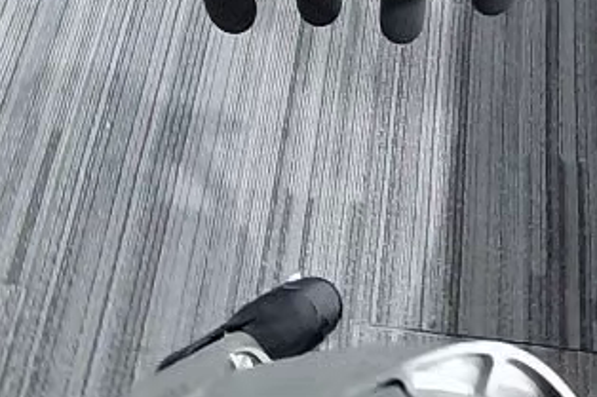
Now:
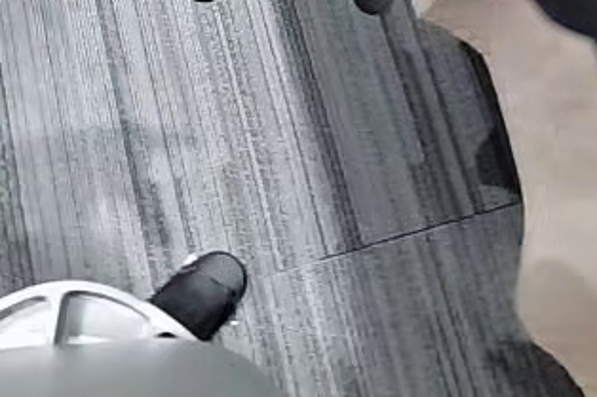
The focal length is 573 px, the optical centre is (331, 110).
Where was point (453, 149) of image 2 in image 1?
[578, 273]
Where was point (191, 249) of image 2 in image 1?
[299, 269]
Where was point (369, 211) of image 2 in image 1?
[475, 302]
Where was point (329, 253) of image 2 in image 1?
[423, 328]
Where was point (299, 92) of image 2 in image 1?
[446, 161]
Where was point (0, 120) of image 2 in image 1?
[183, 89]
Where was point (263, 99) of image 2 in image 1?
[410, 155]
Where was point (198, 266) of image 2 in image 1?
[301, 287]
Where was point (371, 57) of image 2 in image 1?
[525, 154]
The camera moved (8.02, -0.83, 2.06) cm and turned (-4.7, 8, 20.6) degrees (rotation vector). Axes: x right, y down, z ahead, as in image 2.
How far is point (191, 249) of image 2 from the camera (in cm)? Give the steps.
Match in image 1: (299, 269)
Lens distortion: small
Without the rotation = (299, 269) rotated by (4.7, -8, -20.6) degrees = (270, 237)
Shift in x = 270 - 191 = 79 px
Pixels from centre = 270 - 331 = -61 px
Depth = (focal length · move right - pixels from centre · move ahead) / shift = (573 · 8.02 - (-61) · 2.06) / 79 = (4595.46 - (-125.66)) / 79 = 4721.12 / 79 = 59.8 cm
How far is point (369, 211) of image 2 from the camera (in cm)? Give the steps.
Match in image 1: (475, 302)
Lens distortion: small
Without the rotation = (475, 302) rotated by (4.7, -8, -20.6) degrees = (439, 201)
Shift in x = 439 - 369 = 70 px
Pixels from centre = 439 - 331 = 108 px
Depth = (focal length · move right - pixels from centre · move ahead) / shift = (573 · 8.02 - 108 · 2.06) / 70 = (4595.46 - 222.48) / 70 = 4372.98 / 70 = 62.5 cm
